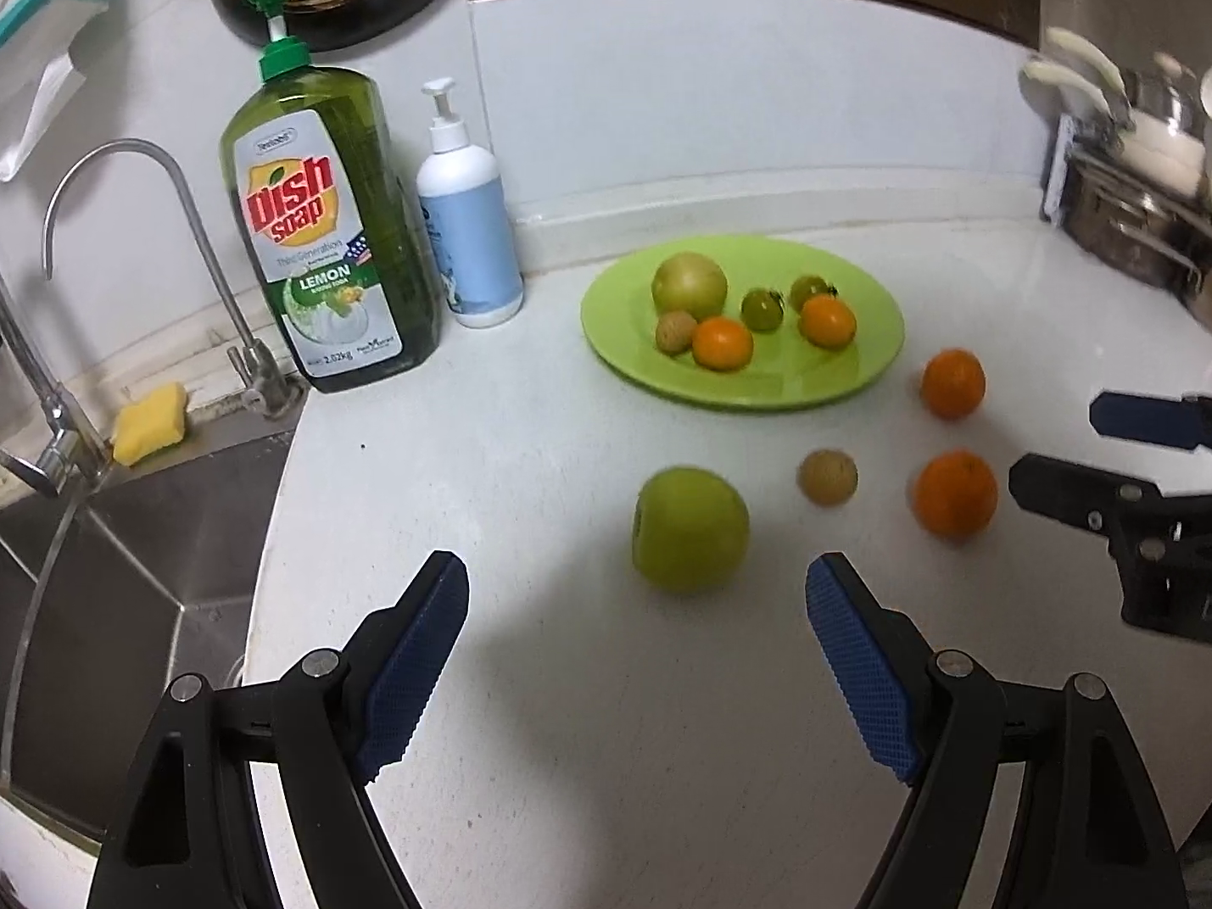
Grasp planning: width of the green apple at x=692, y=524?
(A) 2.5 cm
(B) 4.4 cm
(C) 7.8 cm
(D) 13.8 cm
B
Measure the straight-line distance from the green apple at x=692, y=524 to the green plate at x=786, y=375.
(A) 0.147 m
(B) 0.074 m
A
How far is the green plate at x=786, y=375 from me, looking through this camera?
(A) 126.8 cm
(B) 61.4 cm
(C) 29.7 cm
C
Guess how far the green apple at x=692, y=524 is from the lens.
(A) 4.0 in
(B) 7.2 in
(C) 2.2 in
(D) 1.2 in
B
